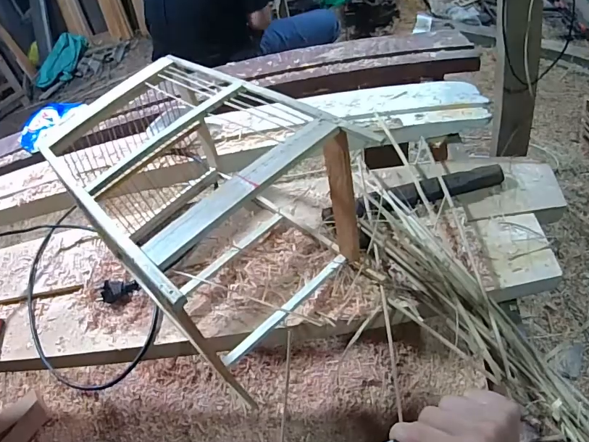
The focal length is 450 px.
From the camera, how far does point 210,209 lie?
34.7cm

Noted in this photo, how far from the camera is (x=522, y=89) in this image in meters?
1.090

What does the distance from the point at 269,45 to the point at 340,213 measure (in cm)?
117.1

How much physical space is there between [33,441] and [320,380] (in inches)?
27.29

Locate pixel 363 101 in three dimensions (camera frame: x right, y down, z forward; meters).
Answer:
(0.131, -0.221, 0.800)

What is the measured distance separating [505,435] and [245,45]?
4.505 feet

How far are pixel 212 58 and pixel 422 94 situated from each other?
0.765 m

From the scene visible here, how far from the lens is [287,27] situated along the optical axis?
1536 millimetres

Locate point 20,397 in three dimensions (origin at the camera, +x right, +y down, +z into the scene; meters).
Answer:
(-0.690, 0.439, 0.908)

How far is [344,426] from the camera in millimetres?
829

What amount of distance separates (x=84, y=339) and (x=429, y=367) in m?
0.735

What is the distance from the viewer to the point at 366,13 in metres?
2.173

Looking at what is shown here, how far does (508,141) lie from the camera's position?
3.873ft

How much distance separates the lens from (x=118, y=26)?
8.976 feet

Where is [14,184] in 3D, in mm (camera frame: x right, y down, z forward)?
(-612, -98, 845)

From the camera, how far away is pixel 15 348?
565 millimetres

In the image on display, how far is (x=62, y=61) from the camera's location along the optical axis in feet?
8.359
